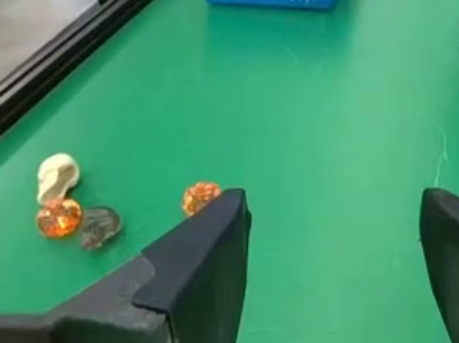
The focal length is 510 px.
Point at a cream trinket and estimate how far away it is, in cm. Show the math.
Position in the image: (60, 175)
Opposite edges: (38, 178), (78, 178)
Size in the image = 78 − 38 = 40 px
True size ≈ 2.2 cm
Distance from the camera = focal length × true size ÷ size in the image = 510 × 2.2 ÷ 40 = 28.1 cm
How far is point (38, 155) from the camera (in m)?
0.335
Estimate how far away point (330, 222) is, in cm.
26.9
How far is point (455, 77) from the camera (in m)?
0.372
